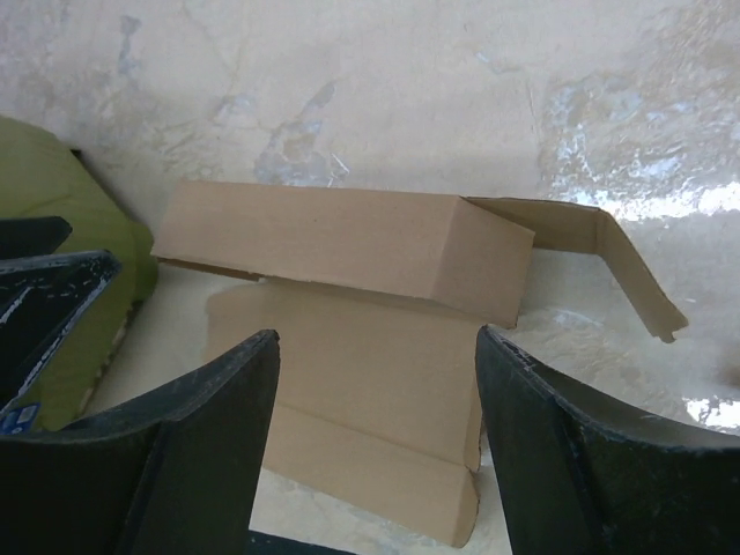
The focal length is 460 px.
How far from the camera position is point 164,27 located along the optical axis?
0.40 m

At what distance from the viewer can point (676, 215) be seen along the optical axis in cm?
23.2

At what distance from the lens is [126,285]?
0.38 metres

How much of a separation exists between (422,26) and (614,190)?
16.1 centimetres

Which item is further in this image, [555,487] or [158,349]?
[158,349]

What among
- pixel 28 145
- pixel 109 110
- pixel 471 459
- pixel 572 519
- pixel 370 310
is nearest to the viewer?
pixel 572 519

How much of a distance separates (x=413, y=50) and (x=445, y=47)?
2.2 centimetres

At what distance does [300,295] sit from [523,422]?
0.26 meters

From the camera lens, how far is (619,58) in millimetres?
242

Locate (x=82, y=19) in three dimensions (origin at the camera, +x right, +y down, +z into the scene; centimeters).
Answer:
(-30.3, -27.1, 45.9)

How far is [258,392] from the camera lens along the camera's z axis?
0.401ft

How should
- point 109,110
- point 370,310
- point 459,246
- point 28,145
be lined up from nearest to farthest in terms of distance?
point 459,246
point 370,310
point 28,145
point 109,110

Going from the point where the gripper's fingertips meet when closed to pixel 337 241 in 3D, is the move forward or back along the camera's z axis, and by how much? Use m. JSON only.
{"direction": "forward", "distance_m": 0.057}

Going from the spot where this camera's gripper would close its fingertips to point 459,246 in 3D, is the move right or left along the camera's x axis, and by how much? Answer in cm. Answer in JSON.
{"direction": "right", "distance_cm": 3.4}

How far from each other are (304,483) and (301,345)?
10.4cm

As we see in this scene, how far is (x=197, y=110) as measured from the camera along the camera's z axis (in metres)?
0.39

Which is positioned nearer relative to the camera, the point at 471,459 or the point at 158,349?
the point at 471,459

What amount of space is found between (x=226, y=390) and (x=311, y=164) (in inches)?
10.30

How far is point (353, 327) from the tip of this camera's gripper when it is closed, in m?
0.17

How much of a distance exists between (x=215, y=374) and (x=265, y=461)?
0.28m

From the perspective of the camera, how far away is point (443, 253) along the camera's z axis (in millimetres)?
183

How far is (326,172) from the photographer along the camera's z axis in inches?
12.90

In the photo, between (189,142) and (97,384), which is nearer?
(189,142)

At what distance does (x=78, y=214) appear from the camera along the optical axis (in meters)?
0.35

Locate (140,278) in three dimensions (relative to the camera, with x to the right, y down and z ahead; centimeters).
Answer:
(-20.7, -0.6, 39.1)

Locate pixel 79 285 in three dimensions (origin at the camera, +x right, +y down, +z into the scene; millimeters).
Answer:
(-135, 0, 202)

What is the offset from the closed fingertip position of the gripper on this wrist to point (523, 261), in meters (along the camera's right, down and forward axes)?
(0.067, -0.028, 0.058)
